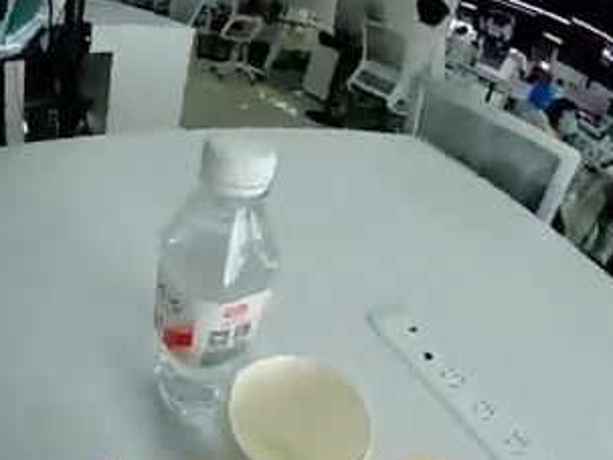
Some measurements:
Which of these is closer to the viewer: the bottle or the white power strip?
the bottle
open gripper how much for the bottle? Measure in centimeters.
about 5.8 cm
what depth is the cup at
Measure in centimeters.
about 19.6 cm
